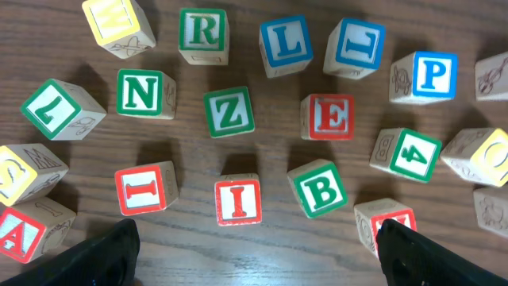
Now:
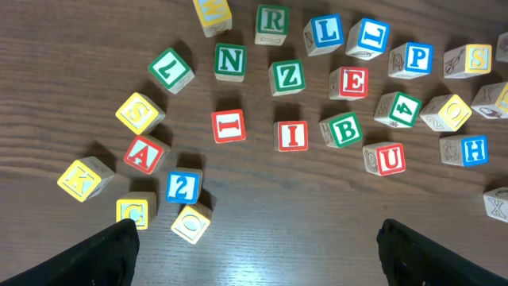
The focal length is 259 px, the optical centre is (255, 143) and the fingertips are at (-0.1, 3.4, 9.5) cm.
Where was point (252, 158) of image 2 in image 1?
[191, 226]
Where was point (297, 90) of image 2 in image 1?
[243, 132]
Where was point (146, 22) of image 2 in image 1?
[38, 42]
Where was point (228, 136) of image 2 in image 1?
[141, 205]
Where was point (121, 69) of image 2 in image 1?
[5, 108]
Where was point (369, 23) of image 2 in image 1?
[353, 26]
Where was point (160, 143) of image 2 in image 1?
[50, 214]
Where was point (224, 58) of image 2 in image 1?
[131, 91]
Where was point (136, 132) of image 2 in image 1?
[6, 202]
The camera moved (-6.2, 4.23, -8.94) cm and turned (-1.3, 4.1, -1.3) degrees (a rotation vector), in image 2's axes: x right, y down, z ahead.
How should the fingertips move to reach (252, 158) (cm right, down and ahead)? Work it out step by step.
In image 1: (191, 226)
Lens distortion: small
Without the rotation = (191, 226) rotated by (1.3, -4.1, 1.3) degrees = (170, 220)
Shift in x = 170 - 252 = -82 px
Pixels from centre = 170 - 255 = -85 px
Depth = (focal length * move right - pixels from centre * move ahead) / shift = (259 * (-6.2) - (-85) * (-8.94)) / (-82) = (-1605.8 - 759.9) / (-82) = -2365.7 / (-82) = 28.8 cm
Right of the camera = (x - centre x) * depth / focal length = (252 - 255) * 28.8 / 259 = -0.3 cm
Down from the camera = (y - centre y) * depth / focal length = (158 - 143) * 28.8 / 259 = 1.7 cm
Offset = (right, down, depth) - fingertips = (-0.3, 1.7, 28.8) - (-0.1, 3.4, 9.5) = (-0.2, -1.7, 19.3) cm
If I closed now, would that point be between the fingertips? no
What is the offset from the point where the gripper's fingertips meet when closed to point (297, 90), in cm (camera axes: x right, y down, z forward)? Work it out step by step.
In image 1: (243, 132)
Lens distortion: small
Without the rotation = (243, 132) rotated by (1.3, -4.1, 1.3) degrees = (225, 126)
Shift in x = 225 - 297 = -72 px
Pixels from centre = 225 - 255 = -30 px
Depth = (focal length * move right - pixels from centre * move ahead) / shift = (259 * (-6.2) - (-30) * (-8.94)) / (-72) = (-1605.8 - 268.2) / (-72) = -1874 / (-72) = 26.0 cm
Right of the camera = (x - centre x) * depth / focal length = (297 - 255) * 26.0 / 259 = 4.2 cm
Down from the camera = (y - centre y) * depth / focal length = (90 - 143) * 26.0 / 259 = -5.3 cm
Offset = (right, down, depth) - fingertips = (4.2, -5.3, 26.0) - (-0.1, 3.4, 9.5) = (4.3, -8.7, 16.5) cm
If I closed now, would that point be between the fingertips? no
